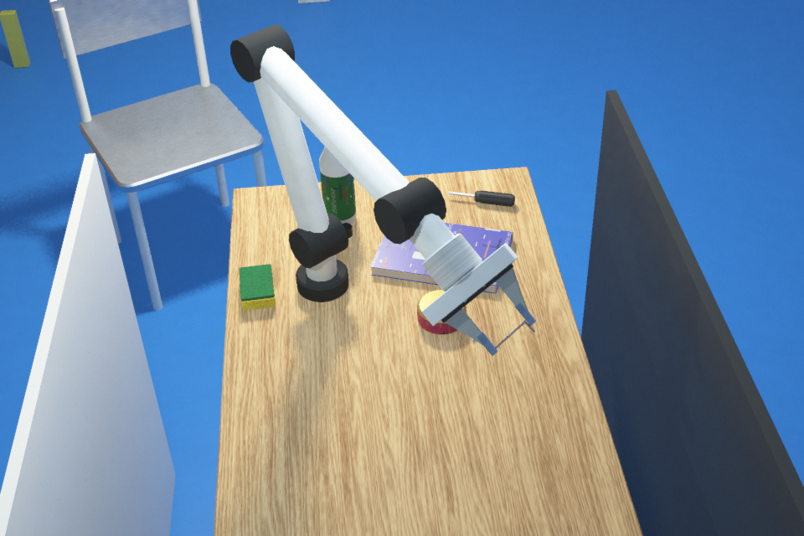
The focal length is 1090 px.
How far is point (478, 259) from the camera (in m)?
1.55
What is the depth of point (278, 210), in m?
2.16
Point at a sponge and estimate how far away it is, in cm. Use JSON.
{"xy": [256, 287], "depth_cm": 193.4}
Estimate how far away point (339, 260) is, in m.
1.98
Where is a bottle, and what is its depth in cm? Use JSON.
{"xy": [337, 188], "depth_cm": 205.2}
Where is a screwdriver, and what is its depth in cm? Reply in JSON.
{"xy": [490, 198], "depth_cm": 213.8}
